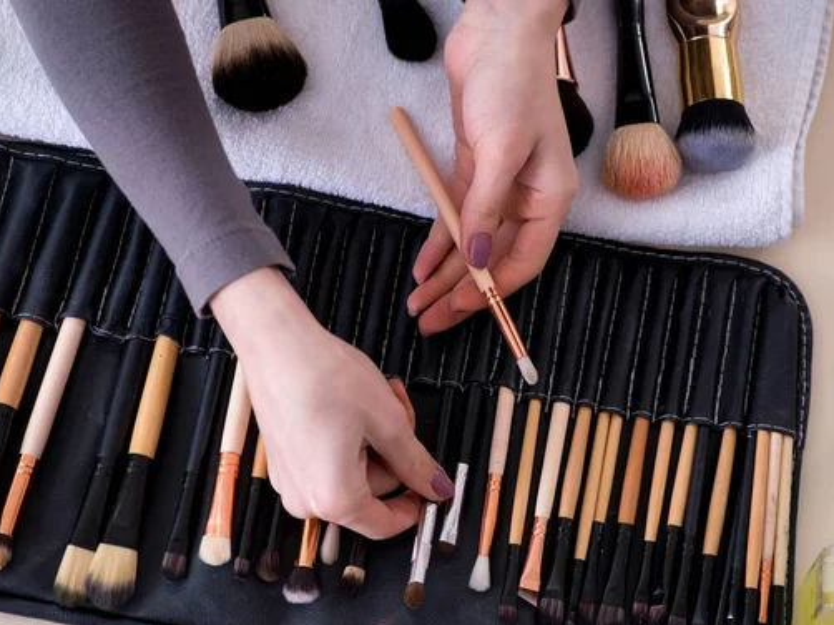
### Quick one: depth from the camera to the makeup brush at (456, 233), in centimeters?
78.8

